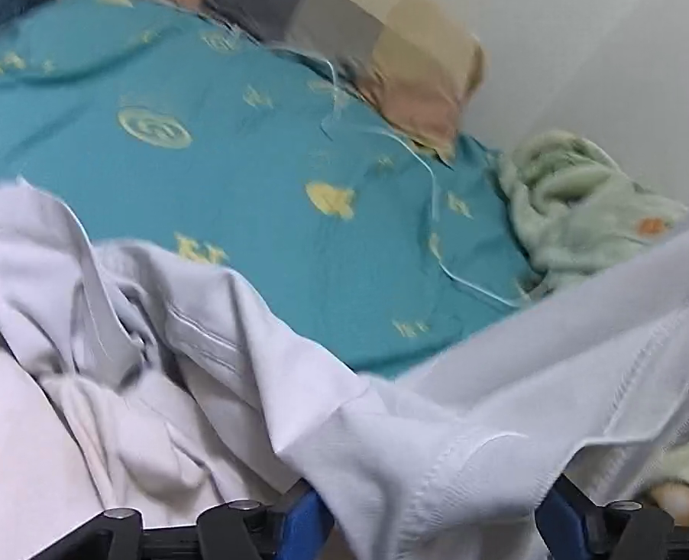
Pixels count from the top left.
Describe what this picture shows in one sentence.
A gripper with black and blue fingers is at a piece of white clothing or cloth above a bed with a teal patterned sheet, with a white cable, a pillow and a pale green fuzzy cloth farther back.

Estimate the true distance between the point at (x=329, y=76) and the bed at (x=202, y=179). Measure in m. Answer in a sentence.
As the crow flies, the point at (x=329, y=76) to the bed at (x=202, y=179) is 0.546 meters.

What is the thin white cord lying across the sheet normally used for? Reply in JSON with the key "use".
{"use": "carrying power or a signal to a device"}

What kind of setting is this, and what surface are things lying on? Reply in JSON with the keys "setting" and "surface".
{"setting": "bedroom", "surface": "bed"}

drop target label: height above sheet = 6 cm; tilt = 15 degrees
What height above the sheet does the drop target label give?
6 cm

